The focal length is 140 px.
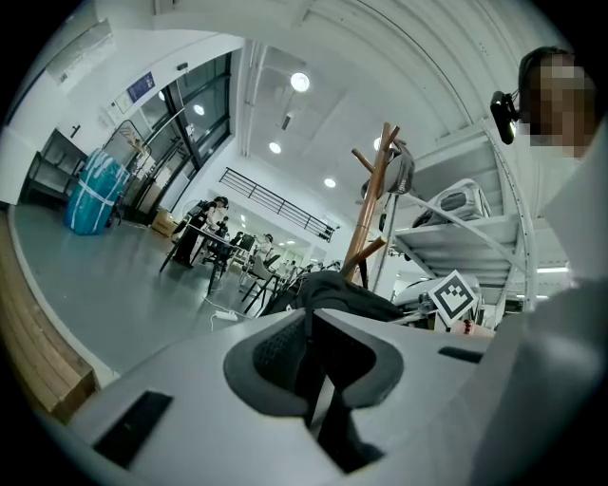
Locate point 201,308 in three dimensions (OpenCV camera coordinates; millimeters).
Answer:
(-1107, 736, 1231)

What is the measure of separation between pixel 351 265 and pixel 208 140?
5743 millimetres

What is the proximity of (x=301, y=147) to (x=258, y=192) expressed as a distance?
2.45m

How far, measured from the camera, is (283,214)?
19.434 feet

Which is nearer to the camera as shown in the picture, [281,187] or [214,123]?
[214,123]

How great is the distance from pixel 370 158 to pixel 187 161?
18.272ft

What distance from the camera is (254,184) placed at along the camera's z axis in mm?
5567

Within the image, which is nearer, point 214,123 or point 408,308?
point 408,308

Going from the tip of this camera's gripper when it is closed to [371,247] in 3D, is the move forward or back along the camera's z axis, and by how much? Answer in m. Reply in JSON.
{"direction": "forward", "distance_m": 0.145}

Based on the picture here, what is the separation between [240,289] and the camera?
248.7 cm

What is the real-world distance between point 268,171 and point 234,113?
272.9 centimetres

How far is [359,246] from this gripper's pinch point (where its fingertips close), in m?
0.24

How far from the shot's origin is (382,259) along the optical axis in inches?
24.75

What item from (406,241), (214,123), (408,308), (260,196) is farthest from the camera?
(260,196)

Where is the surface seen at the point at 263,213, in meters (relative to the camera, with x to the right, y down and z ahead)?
(-1.727, -1.072, 5.582)

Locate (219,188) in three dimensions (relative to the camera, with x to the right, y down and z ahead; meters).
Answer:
(-3.399, -2.016, 4.955)

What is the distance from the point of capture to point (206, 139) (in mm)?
3472

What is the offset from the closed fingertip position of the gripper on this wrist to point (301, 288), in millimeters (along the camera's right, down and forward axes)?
(-15, 15, 87)

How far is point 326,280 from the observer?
21.4 centimetres

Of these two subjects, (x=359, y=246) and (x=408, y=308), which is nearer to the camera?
(x=359, y=246)

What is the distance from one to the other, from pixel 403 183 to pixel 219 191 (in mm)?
6117

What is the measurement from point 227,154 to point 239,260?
4.23 m

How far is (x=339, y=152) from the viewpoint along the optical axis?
14.192ft

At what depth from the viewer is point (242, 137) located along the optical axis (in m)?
4.64

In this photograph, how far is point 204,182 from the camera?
167.40 inches

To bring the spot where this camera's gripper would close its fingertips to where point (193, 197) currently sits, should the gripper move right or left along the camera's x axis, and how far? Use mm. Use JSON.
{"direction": "left", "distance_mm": 3831}

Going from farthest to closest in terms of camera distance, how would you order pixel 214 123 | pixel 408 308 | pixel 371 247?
pixel 214 123 > pixel 408 308 > pixel 371 247
